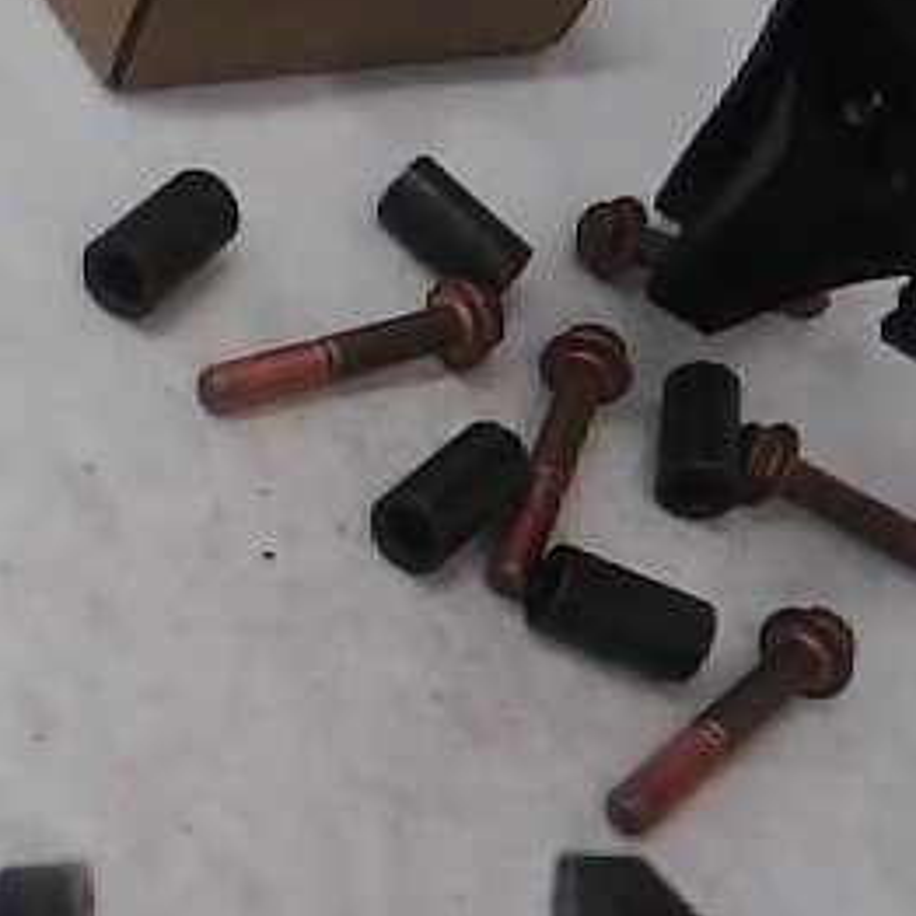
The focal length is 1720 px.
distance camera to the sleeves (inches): 12.8
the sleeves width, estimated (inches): 0.7
